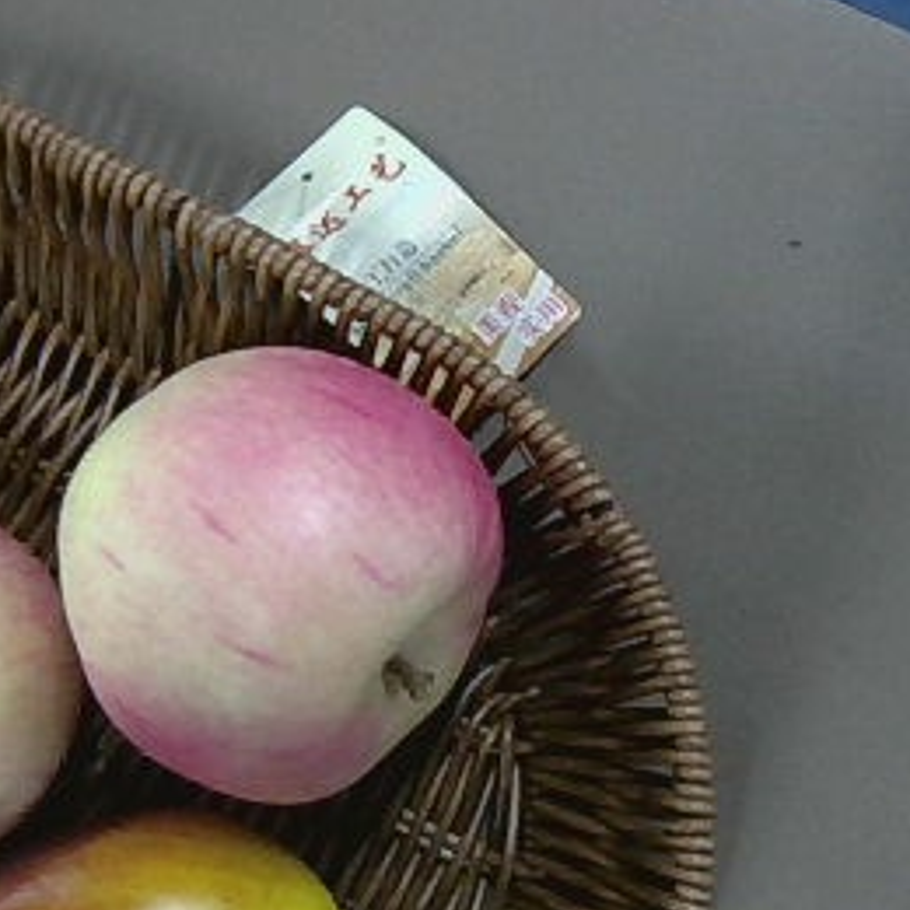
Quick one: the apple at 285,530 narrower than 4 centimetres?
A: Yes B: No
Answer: B
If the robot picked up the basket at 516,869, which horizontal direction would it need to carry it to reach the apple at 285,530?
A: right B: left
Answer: B
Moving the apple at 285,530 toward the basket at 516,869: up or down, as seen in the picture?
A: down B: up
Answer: A
